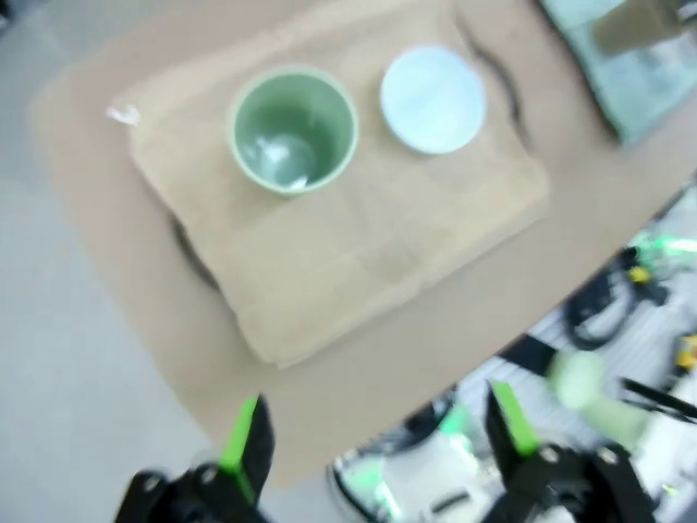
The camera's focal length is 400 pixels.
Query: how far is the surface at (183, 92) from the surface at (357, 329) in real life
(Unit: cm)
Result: 33.3
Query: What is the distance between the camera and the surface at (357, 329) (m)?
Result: 0.446
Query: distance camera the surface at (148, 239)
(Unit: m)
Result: 0.390
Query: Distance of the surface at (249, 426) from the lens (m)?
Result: 0.111
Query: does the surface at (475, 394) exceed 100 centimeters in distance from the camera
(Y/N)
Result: N
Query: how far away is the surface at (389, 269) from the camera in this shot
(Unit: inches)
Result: 16.8
